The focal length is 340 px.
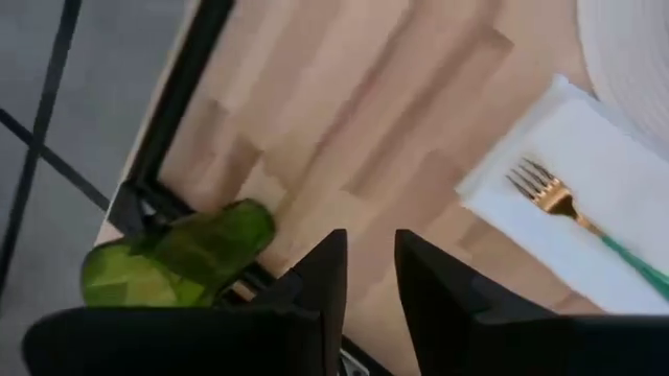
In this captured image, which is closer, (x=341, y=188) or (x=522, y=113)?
(x=522, y=113)

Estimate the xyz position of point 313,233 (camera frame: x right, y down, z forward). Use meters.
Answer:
(-0.026, 0.043, 0.356)

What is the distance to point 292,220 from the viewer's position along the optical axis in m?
0.360

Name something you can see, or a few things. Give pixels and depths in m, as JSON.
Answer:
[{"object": "green cup", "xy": [179, 260], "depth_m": 0.244}]

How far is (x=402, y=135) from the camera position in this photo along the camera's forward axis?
30.7 cm

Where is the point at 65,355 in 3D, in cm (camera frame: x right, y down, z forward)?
(-2.8, 1.7, 3.5)

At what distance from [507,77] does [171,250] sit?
11.55 inches

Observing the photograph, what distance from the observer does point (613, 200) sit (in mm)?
264

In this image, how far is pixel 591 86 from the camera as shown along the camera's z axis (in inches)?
10.15

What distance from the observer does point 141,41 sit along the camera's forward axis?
1269mm

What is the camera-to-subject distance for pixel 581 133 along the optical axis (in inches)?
10.12

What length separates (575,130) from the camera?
0.257m

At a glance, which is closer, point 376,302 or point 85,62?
point 376,302

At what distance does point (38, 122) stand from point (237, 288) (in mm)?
1769

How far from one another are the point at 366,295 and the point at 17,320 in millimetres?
2560

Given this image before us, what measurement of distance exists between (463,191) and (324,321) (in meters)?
0.272

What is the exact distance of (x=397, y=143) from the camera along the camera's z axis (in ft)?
1.018

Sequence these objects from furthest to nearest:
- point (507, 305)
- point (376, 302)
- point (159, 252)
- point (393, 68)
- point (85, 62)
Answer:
1. point (85, 62)
2. point (376, 302)
3. point (393, 68)
4. point (159, 252)
5. point (507, 305)
